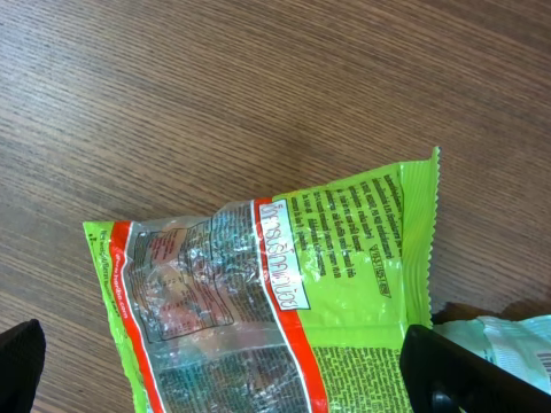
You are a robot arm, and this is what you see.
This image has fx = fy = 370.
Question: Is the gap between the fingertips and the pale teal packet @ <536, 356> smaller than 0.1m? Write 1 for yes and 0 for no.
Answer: 0

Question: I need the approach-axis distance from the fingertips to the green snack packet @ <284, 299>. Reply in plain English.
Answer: For the fingertips to be even with the green snack packet @ <284, 299>, the arm must advance 0.047m.

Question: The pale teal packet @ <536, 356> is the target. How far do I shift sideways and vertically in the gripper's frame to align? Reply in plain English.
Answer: To center the pale teal packet @ <536, 356> on the tool axis, the gripper moves 0.148m right and 0.066m down.

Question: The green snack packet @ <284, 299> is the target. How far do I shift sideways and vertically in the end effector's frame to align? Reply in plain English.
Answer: The sideways and vertical offset from the gripper's axis to the green snack packet @ <284, 299> is 0.024m right and 0.024m down.

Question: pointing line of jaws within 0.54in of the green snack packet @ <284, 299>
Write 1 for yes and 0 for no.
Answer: 0

